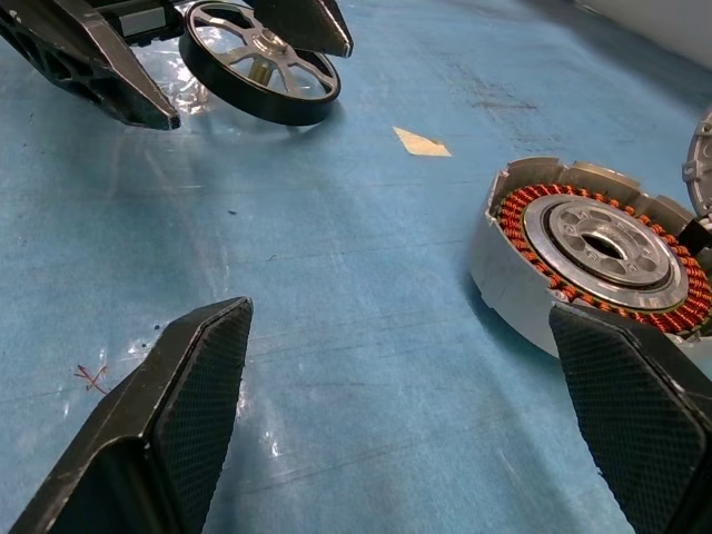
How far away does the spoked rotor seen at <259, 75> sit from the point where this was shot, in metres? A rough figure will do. 0.23 meters
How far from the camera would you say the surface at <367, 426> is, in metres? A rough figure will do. 0.14 meters
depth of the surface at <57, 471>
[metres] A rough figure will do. 0.06 meters
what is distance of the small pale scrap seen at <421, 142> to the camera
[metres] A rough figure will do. 0.27 meters
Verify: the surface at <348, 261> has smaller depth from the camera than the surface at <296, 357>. No
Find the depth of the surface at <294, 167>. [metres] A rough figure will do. 0.23 meters
